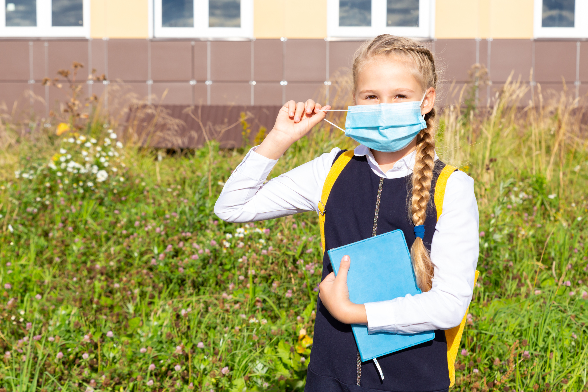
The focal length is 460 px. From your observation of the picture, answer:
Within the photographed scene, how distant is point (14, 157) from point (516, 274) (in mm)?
5033

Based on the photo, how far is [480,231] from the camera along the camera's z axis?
2.97 m

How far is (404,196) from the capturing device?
1243 millimetres

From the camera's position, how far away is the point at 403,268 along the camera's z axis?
3.88 ft

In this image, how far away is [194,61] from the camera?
22.7ft

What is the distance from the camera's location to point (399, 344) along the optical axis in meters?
1.18

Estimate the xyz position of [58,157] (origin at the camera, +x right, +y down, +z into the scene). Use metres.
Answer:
(-2.10, -0.34, 4.08)

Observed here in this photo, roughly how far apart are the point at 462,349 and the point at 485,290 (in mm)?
618

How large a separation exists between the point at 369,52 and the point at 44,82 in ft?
17.2

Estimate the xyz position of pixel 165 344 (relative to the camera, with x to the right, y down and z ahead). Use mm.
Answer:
(-609, 706, 2170)

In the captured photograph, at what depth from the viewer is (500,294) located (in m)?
2.75

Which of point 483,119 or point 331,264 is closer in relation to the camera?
point 331,264

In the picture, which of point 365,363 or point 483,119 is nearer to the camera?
point 365,363

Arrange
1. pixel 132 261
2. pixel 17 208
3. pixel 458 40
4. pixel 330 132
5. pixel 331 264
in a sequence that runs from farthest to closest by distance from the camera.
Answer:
pixel 458 40
pixel 330 132
pixel 17 208
pixel 132 261
pixel 331 264

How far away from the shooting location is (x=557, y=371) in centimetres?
211

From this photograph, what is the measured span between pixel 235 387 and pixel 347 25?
242 inches

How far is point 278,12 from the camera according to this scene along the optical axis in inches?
268

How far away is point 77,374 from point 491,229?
2.51 metres

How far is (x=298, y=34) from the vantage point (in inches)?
269

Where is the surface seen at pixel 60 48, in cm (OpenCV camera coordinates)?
(-358, -226, 702)

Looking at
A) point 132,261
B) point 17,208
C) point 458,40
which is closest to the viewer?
point 132,261

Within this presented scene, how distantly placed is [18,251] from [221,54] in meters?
4.45

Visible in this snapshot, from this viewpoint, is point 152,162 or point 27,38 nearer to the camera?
point 152,162
